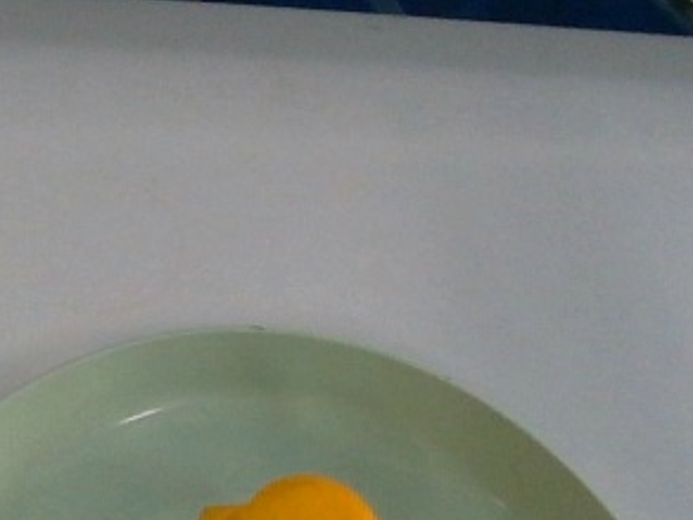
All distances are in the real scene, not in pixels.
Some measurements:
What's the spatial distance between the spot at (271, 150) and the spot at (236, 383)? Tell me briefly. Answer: roughly 10.5 cm
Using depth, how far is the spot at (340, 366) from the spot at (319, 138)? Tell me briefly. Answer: Close to 10.9 cm.
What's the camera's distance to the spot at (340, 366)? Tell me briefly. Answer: Depth: 24.3 cm.
